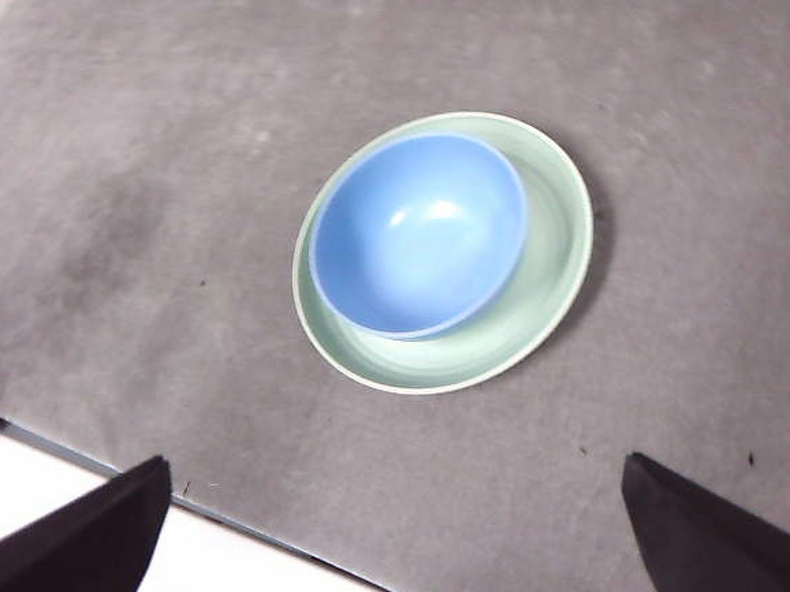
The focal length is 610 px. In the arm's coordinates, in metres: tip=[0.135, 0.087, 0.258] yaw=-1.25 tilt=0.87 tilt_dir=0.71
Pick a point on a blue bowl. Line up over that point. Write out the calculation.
Blue bowl: at (416, 233)
Where the gripper would land: (586, 554)
Offset right in the picture ≈ -0.090 m
Offset up in the picture ≈ 0.214 m
Picture right, in the arm's axes = (cos(yaw), sin(yaw)) = (cos(-1.25), sin(-1.25)) = (0.315, -0.949)
Picture up, in the arm's axes = (-sin(yaw), cos(yaw)) = (0.949, 0.315)
Move = offset right × picture right + offset up × picture up = -0.090 × (0.315, -0.949) + 0.214 × (0.949, 0.315) = (0.175, 0.153) m
Target = tip + move = (0.135, 0.087) + (0.175, 0.153) = (0.310, 0.240) m
Length of the move = √(0.175² + 0.153²) = 0.232 m
Lined up before moving (within 0.02 m)? 0.232 ≥ 0.02, so no
